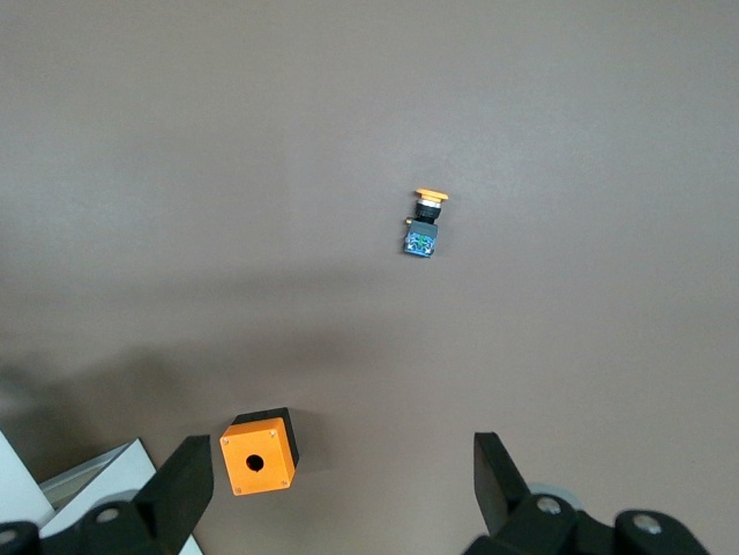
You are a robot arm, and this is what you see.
(1) Is the gripper more to the left than the orange box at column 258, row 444 is? Return a boolean.
Solution: False
(2) How far to go forward till I'm level with the orange box?
Solution: 35.6 centimetres.
